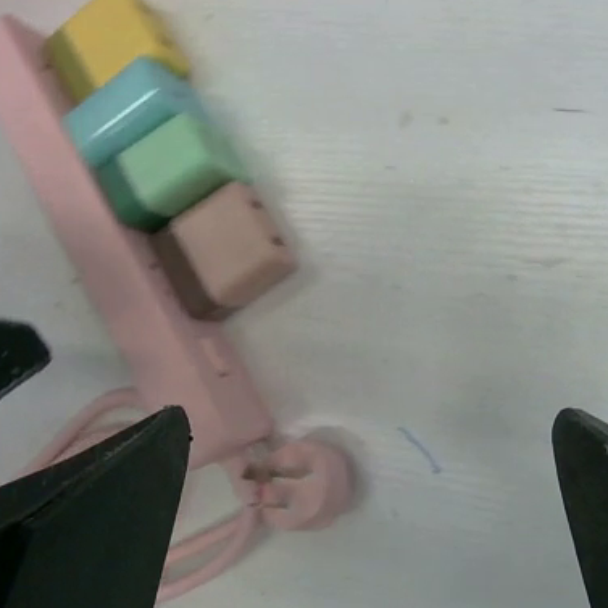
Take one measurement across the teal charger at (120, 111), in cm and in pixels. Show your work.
Physical size ≈ 5.1 cm
Endpoints: (68, 133), (187, 84)
Apparent size = √((187 - 68)² + (133 - 84)²) = 129 px
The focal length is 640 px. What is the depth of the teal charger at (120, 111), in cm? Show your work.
Distance = focal length · physical size / apparent size = 640 · 5.1 / 129 = 25.3 cm
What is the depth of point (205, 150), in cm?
23.7
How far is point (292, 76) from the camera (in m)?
0.266
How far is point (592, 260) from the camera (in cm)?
23.9
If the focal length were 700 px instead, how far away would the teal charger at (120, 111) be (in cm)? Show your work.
Distance = focal length · physical size / apparent size = 700 · 5.1 / 129 = 27.7 cm
